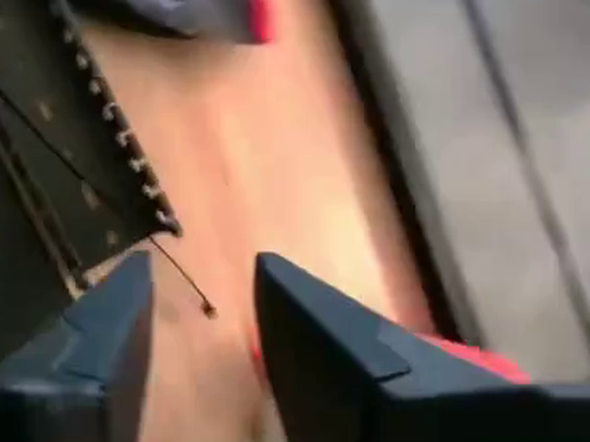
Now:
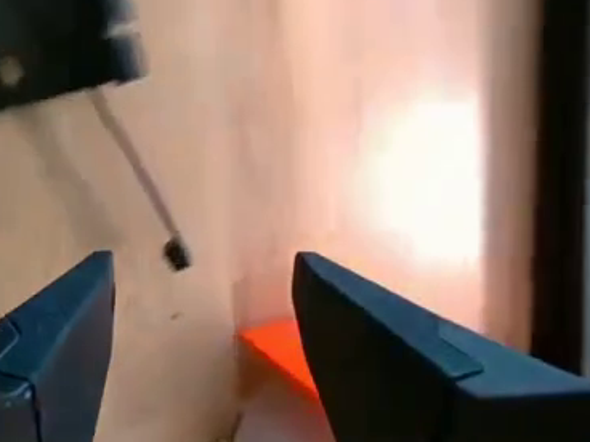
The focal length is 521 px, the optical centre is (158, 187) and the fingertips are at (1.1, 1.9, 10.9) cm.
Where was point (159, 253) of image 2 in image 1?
[198, 310]
